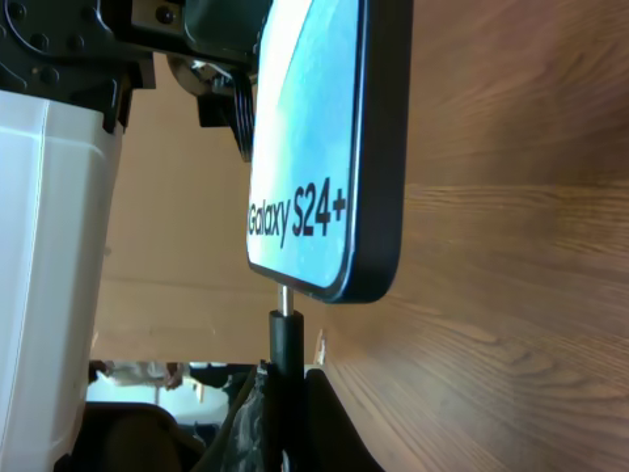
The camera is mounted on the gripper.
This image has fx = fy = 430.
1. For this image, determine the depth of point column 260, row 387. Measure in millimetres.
Close to 80 millimeters.
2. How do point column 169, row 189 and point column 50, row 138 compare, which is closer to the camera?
Point column 50, row 138 is closer.
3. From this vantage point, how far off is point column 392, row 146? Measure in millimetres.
57 millimeters or so.
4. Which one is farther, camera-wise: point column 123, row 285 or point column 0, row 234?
That's point column 123, row 285.
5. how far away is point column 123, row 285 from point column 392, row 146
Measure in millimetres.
It comes to 794 millimeters.
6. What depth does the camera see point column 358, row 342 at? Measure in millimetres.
Approximately 757 millimeters.
